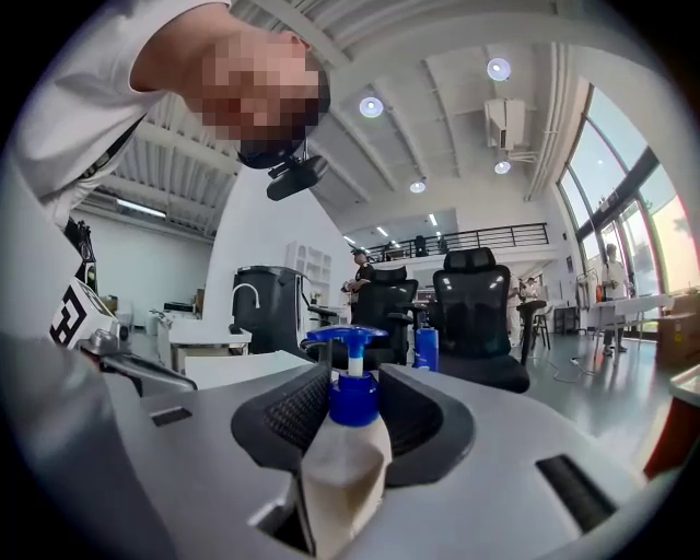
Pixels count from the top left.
At what distance from the camera does the point at x=294, y=212 appear, in metres? Digits only. 3.09
I'd like to know which is nearer the camera: the point at x=213, y=283 or the point at x=479, y=235. point at x=213, y=283
Let me know the depth of the point at x=492, y=186. In metres, please. Digits only. 4.44
Measure how far the point at x=427, y=171 and the point at x=479, y=235 are from each other. In metres, please. Digits only. 3.13
For this photo, is the point at x=427, y=171 or the point at x=361, y=146 closer to the camera? point at x=361, y=146
Where along the depth axis is the point at x=324, y=265, counting from the camera, in metres? Digits only. 3.50
What's the spatial distance between the point at x=294, y=212 and the point at x=213, y=283, in metres? Digits only. 2.26
